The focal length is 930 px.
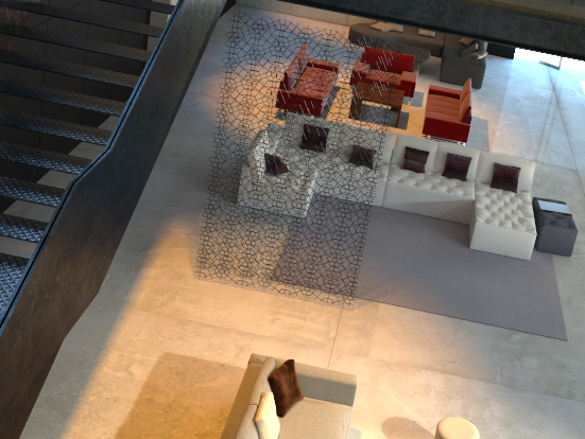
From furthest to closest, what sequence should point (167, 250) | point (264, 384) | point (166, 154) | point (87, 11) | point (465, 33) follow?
point (166, 154), point (87, 11), point (167, 250), point (465, 33), point (264, 384)

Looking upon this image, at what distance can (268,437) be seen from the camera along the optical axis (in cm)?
815

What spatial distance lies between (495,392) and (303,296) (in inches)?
99.5

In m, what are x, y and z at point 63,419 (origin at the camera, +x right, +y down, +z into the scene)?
(-2.02, 1.75, 8.89)

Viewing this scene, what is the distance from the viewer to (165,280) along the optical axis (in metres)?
11.2

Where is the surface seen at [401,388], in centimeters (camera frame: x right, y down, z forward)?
(115, 174, 992)

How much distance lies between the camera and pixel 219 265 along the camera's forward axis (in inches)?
457

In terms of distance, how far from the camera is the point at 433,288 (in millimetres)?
11789

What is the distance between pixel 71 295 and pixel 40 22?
5.95m

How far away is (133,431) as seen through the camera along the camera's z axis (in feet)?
29.1

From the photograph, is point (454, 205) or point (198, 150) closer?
point (454, 205)

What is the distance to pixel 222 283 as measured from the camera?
11259mm

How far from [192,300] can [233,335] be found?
77cm

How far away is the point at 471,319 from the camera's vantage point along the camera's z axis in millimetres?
11265

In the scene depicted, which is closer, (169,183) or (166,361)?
(166,361)

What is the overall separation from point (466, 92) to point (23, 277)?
39.8ft

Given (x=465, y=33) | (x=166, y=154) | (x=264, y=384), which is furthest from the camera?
(x=166, y=154)

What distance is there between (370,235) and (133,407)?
4696 mm

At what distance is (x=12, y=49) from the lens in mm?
11062

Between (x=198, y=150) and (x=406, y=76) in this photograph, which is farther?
(x=406, y=76)

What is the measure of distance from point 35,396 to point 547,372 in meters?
6.05

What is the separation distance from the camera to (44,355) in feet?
21.3

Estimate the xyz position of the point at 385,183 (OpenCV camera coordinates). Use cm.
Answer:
(135, -51, 1350)
